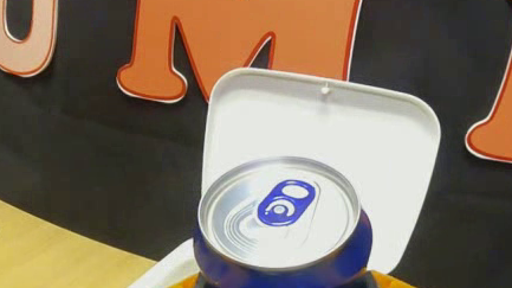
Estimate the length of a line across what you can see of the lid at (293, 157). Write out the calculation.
True size ≈ 17.3 cm
Opposite edges: (205, 135), (426, 191)
Size in the image = √((426 - 205)² + (191 - 135)²) = 228 px
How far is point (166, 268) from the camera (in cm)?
26.8
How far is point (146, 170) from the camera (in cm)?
54.4
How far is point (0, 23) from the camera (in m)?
0.515
